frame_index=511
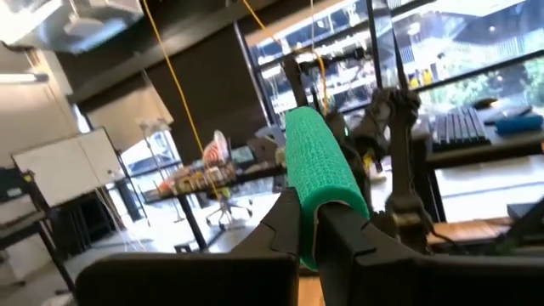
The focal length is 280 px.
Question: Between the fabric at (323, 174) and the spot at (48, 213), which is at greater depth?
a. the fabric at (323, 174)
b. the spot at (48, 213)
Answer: b

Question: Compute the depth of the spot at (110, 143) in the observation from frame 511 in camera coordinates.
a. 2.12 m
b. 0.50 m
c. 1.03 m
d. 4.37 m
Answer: d

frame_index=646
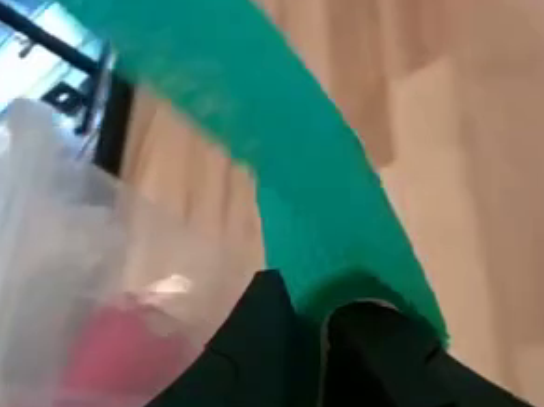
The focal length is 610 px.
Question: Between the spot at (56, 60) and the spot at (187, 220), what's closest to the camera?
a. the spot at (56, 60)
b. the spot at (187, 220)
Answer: b

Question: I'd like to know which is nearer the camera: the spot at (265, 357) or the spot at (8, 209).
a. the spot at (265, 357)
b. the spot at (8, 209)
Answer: a

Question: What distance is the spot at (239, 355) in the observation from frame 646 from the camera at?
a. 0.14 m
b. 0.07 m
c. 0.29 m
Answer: b

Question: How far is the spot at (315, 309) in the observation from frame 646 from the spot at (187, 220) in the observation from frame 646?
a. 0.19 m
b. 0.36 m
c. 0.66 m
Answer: b

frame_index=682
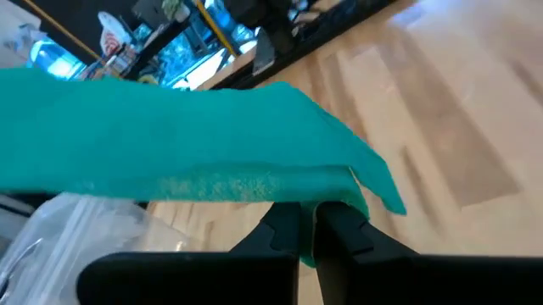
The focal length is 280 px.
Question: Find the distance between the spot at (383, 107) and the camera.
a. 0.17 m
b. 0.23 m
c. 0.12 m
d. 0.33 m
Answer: d

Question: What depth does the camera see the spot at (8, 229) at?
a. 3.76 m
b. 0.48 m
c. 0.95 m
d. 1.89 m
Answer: a

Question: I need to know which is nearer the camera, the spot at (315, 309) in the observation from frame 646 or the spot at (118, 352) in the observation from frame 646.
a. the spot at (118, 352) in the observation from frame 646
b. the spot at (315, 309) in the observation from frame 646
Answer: b

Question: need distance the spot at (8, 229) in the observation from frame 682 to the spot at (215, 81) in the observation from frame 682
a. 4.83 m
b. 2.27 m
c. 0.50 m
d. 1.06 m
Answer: a

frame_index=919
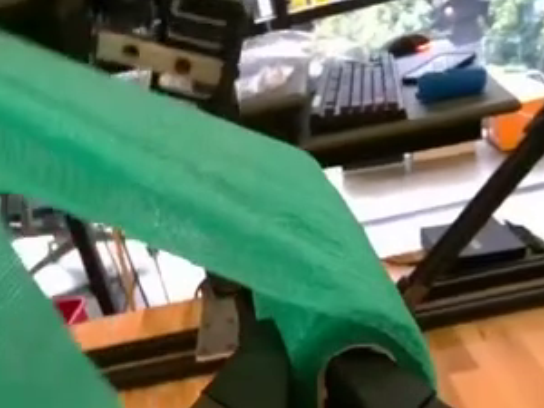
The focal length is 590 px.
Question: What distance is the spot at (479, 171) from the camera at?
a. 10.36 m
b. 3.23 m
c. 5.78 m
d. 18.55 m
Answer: b

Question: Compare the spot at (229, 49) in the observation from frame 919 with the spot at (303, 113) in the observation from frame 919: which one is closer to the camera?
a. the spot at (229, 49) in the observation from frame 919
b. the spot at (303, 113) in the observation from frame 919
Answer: a

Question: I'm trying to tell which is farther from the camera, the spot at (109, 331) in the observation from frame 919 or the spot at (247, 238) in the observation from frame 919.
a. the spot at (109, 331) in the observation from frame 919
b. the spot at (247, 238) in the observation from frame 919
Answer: a

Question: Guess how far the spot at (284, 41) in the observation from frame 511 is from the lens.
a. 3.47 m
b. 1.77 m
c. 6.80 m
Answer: a

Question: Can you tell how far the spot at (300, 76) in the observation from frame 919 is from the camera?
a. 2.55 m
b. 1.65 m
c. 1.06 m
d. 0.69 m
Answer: c

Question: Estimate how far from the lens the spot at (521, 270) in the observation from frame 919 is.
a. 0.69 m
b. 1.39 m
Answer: a

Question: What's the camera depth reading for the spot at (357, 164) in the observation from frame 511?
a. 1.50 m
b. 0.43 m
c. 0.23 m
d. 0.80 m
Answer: b

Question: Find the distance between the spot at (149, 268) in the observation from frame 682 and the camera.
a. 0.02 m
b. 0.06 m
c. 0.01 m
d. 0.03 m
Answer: d

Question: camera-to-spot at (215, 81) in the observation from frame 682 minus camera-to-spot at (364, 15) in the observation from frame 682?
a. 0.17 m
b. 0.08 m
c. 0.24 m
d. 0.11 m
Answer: c

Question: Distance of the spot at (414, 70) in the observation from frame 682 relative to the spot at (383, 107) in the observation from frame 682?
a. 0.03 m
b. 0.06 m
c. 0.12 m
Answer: b

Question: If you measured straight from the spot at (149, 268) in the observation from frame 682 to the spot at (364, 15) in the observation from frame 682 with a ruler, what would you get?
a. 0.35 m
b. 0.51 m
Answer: b

